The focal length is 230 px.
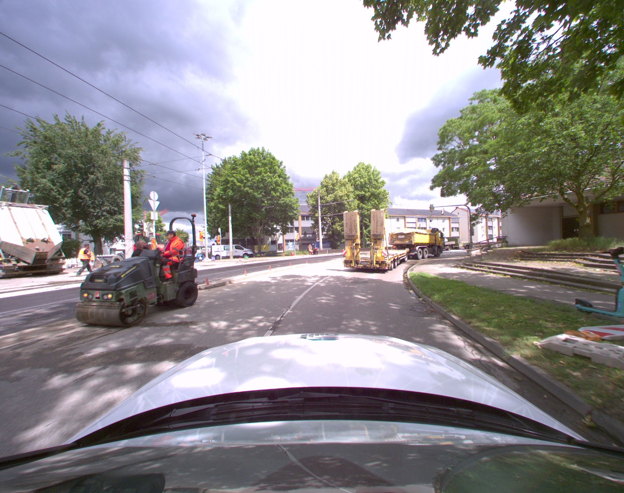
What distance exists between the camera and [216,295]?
7420 millimetres

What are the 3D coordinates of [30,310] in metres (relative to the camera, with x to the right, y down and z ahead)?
(-7.18, 1.61, 5.87)

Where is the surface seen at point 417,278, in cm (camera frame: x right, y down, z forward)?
(404, 130, 932)

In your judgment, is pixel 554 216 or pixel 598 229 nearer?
pixel 598 229

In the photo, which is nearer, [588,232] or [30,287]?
[30,287]

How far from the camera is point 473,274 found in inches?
392

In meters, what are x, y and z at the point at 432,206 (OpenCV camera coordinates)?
(14.98, -4.99, 30.23)

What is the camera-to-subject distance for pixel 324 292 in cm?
764

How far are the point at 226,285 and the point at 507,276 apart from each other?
430 inches

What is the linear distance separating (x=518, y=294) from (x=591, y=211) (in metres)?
23.7

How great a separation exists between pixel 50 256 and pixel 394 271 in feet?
65.0

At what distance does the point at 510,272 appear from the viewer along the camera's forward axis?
31.2 ft

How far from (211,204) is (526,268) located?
117 ft

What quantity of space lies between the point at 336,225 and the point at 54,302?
34617 mm

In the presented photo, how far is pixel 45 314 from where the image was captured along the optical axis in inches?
217

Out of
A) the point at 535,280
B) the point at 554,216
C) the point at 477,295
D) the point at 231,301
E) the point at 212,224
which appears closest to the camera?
the point at 477,295

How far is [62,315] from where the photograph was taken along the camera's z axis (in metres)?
5.36

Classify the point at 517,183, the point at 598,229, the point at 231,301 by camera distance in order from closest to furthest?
the point at 231,301 → the point at 517,183 → the point at 598,229

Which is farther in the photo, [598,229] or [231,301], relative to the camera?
[598,229]

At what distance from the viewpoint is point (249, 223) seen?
34504 mm

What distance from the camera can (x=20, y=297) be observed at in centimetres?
727

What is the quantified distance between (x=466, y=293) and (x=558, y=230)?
25381mm

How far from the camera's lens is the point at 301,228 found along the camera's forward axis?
49977 millimetres
